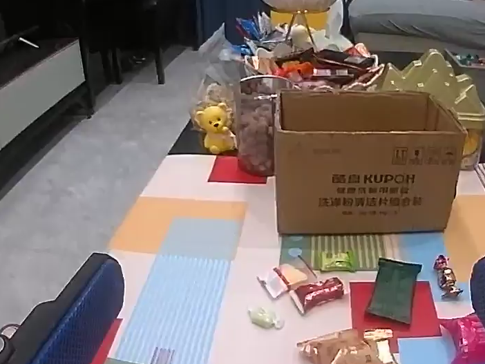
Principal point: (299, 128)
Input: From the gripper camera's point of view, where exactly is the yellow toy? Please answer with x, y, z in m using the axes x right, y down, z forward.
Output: -0.147, -0.014, 0.742
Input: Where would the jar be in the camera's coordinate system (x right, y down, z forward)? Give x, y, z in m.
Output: -0.059, -0.014, 0.658
